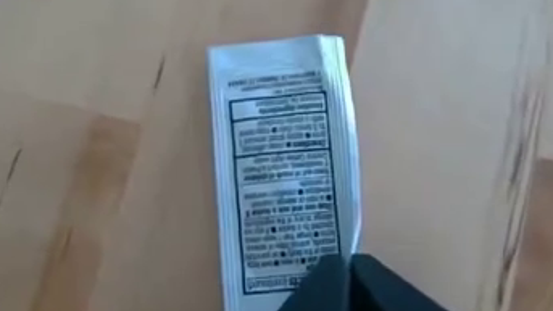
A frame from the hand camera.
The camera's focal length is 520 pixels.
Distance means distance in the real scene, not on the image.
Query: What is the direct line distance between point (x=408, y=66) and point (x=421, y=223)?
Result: about 0.028 meters
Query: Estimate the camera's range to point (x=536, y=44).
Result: about 0.093 meters
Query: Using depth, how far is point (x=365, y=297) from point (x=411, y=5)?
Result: about 0.053 meters
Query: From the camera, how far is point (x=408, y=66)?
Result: about 0.094 meters
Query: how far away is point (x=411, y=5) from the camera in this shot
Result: about 0.096 meters
